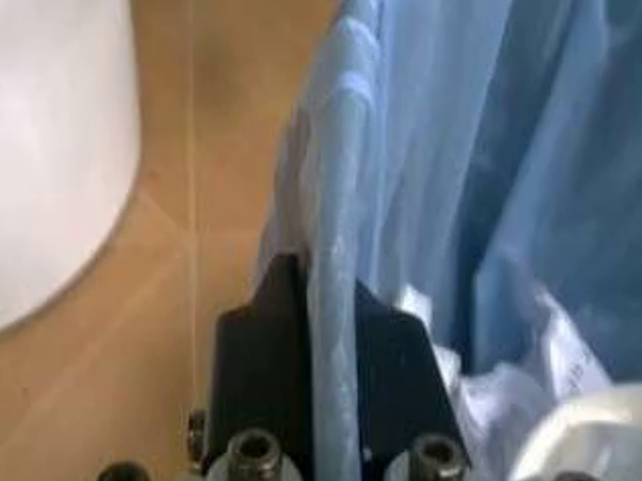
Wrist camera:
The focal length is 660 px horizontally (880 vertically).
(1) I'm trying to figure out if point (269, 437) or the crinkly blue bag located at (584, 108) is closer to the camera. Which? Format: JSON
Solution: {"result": "point (269, 437)"}
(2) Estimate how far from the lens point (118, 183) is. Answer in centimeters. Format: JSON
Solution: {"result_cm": 54.1}
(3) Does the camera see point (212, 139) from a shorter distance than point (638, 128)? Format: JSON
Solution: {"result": false}
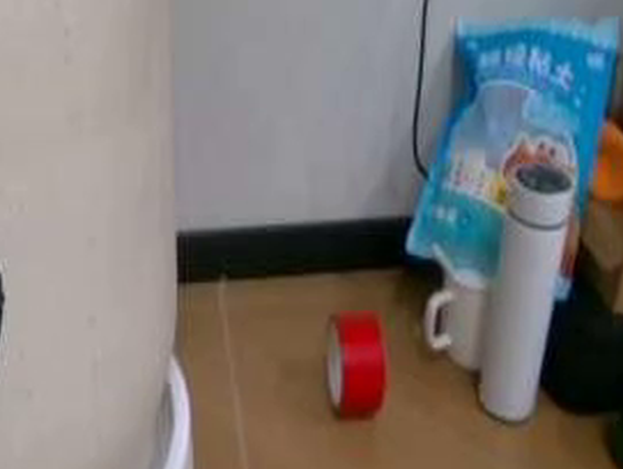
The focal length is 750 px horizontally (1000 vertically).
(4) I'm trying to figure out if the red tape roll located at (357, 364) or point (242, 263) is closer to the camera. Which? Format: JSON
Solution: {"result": "red tape roll located at (357, 364)"}
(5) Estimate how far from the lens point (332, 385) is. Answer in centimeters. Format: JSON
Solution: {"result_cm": 86.1}
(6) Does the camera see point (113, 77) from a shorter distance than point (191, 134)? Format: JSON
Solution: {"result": true}
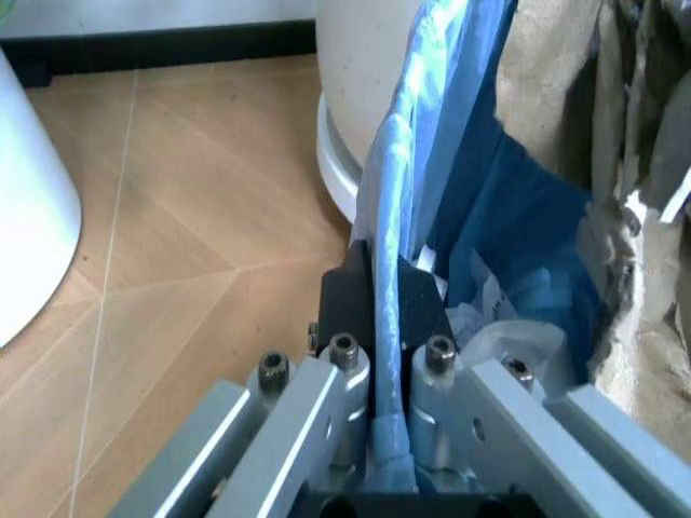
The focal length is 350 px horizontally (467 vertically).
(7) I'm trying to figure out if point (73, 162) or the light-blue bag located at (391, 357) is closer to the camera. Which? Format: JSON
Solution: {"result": "light-blue bag located at (391, 357)"}
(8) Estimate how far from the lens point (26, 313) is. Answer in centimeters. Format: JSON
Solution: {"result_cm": 46.6}
